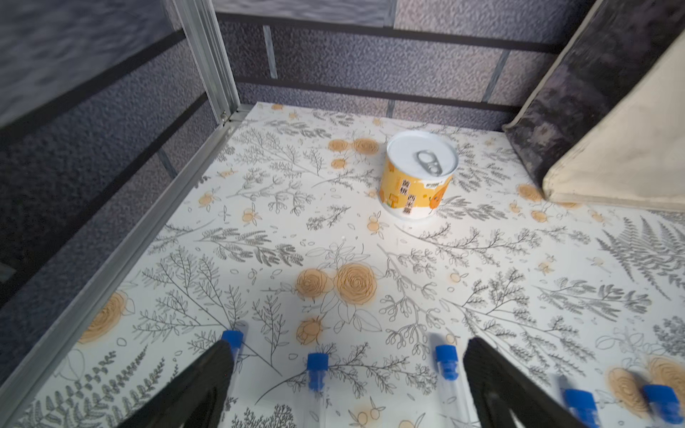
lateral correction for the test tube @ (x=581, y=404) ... right
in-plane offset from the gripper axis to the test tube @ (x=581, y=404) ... right 0.164 meters and down 0.099 meters
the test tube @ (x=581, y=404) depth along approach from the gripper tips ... 0.030 meters
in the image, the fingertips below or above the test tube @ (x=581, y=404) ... above
